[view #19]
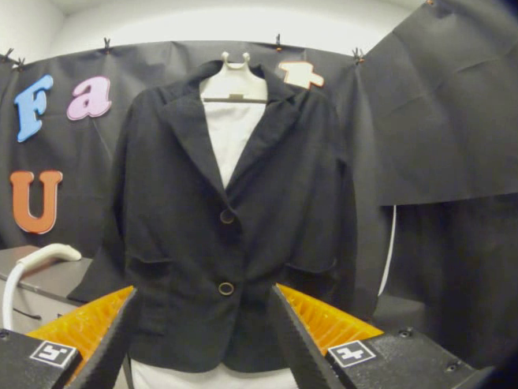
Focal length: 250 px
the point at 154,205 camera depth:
37.1 cm
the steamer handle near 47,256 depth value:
46.6 cm
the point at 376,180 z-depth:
93.6 cm
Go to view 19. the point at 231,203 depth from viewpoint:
37.4 cm
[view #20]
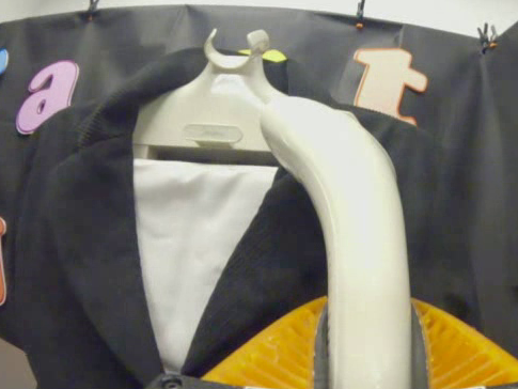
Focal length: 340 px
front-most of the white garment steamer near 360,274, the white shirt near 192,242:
The white garment steamer
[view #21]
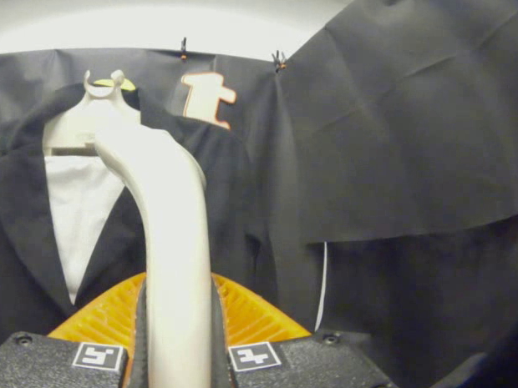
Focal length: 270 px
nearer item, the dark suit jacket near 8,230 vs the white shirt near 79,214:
The dark suit jacket
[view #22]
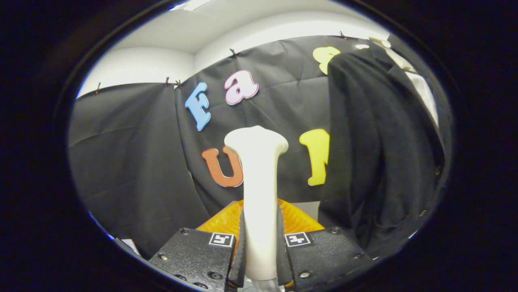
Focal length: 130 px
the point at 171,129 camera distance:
70.9 cm
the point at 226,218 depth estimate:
9.4 cm
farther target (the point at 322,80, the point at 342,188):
The point at 322,80
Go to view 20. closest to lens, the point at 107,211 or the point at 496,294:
The point at 107,211
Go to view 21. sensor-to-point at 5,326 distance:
15.1 cm
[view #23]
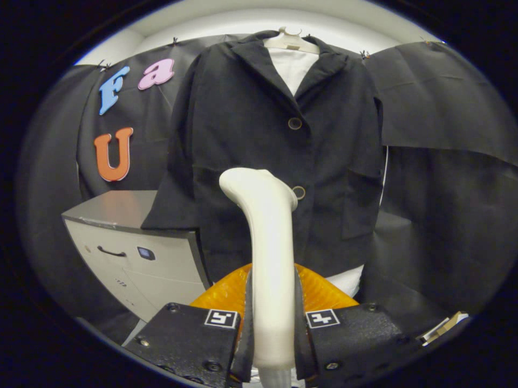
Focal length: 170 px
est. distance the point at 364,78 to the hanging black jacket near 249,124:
31.6 cm
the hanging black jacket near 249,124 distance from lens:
25.3 cm
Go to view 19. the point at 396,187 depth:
80.4 cm
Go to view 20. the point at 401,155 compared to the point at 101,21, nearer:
The point at 401,155
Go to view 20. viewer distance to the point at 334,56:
77.9 cm
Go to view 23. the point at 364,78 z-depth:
25.5 cm
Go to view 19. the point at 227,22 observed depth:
99.2 cm
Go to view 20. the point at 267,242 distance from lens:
20.7 cm
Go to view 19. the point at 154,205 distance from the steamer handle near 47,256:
42.2 cm
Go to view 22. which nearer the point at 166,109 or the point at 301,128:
The point at 301,128
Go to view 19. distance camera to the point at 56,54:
82.7 cm
